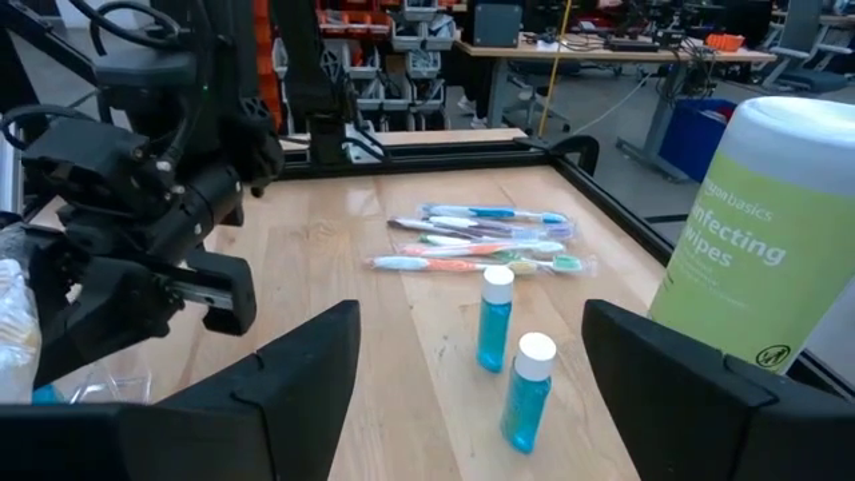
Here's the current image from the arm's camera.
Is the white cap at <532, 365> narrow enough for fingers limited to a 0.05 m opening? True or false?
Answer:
true
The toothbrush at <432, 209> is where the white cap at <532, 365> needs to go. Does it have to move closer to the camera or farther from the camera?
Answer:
farther
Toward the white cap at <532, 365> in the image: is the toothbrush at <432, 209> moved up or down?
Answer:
down
